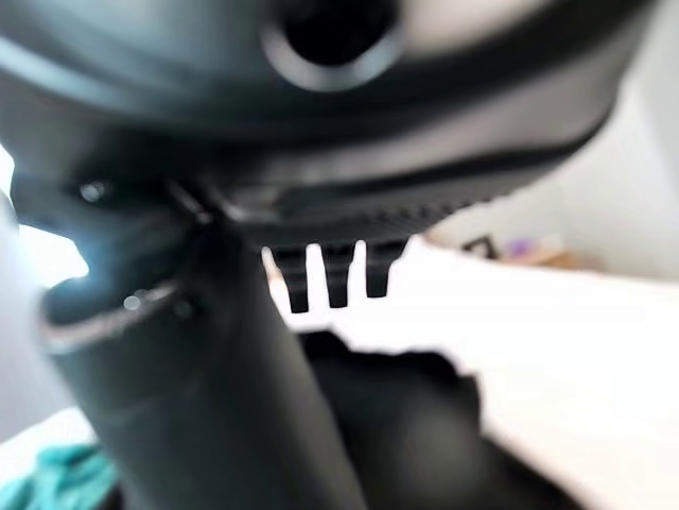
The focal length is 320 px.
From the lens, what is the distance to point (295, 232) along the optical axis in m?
0.076

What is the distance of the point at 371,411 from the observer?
0.140 m

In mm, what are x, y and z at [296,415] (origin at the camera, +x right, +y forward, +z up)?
(-11, 83, -39)

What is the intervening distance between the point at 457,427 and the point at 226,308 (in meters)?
0.120

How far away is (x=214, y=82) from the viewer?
0.049m

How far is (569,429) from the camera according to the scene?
5.52 inches

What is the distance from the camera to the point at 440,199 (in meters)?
0.070

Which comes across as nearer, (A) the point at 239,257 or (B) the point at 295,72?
(B) the point at 295,72

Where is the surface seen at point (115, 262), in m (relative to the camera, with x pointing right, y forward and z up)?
(-0.045, 0.064, 0.001)

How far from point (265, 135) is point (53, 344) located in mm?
57

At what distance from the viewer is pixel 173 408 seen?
6.7 centimetres

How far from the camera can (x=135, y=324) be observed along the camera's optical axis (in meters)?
0.062

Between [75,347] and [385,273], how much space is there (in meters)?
0.101

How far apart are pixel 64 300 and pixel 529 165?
0.099 m

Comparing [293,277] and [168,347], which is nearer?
[168,347]

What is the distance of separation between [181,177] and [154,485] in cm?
6.8

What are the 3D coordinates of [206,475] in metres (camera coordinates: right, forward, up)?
(-0.030, 0.072, -0.047)

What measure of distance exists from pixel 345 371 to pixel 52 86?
0.433 feet

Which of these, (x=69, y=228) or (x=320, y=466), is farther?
(x=320, y=466)

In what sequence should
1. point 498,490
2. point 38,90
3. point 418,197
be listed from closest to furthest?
point 38,90, point 418,197, point 498,490

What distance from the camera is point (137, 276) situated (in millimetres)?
66

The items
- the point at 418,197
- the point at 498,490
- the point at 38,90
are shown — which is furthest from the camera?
the point at 498,490

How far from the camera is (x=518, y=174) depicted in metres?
0.067
